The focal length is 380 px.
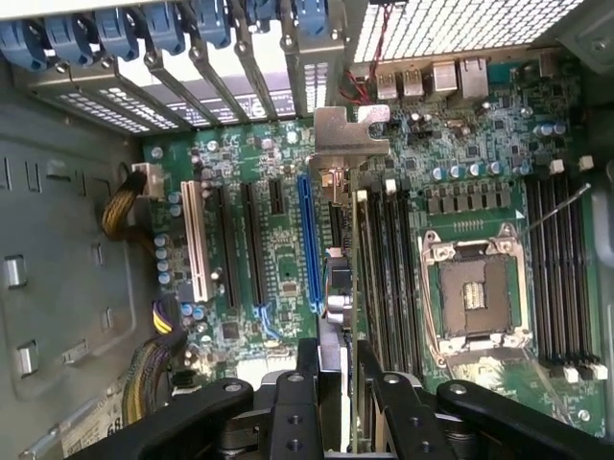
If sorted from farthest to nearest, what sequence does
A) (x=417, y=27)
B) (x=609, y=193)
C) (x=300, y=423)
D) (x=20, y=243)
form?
(x=609, y=193) → (x=417, y=27) → (x=20, y=243) → (x=300, y=423)

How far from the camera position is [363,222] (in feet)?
0.887

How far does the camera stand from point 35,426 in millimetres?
163

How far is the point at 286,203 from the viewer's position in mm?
276

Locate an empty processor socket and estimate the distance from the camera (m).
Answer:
(475, 293), 0.275 m

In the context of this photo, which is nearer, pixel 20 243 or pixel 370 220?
pixel 20 243

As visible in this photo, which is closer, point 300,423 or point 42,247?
point 300,423

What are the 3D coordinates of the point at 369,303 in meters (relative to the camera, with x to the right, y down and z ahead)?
(0.046, 0.050, 0.275)

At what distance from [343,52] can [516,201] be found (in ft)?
0.594

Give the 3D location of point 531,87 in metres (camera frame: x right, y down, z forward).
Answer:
(0.162, -0.106, 0.269)

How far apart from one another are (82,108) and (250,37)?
0.340 feet

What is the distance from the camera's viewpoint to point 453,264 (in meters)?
0.273

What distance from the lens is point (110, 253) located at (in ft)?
0.772

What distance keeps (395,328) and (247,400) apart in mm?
195

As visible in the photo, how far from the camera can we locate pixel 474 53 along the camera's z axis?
233 mm

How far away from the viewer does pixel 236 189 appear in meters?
0.278

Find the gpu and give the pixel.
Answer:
(356, 277)

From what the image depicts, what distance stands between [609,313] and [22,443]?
35.4 cm

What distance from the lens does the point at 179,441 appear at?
8.3 cm
